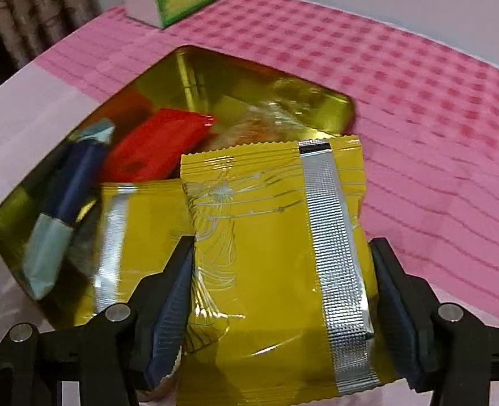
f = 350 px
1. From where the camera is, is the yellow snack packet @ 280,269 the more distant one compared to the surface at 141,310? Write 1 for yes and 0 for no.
1
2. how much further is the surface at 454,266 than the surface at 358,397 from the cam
3.5 cm
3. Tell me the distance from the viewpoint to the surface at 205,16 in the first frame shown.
42.1 cm
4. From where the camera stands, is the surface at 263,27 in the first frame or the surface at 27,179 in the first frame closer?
the surface at 27,179 in the first frame
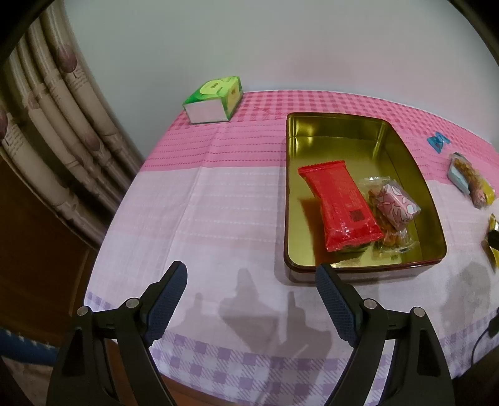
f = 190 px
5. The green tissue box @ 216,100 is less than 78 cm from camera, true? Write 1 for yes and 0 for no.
1
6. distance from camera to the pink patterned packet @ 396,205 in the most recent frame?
15.0 cm
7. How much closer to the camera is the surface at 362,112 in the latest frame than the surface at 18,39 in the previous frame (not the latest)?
33.2 cm
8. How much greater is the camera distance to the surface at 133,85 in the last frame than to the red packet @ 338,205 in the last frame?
27.2 cm
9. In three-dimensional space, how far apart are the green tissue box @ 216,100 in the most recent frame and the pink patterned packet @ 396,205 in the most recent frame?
35.5 cm
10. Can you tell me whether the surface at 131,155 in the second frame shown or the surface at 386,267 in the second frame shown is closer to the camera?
the surface at 386,267 in the second frame shown
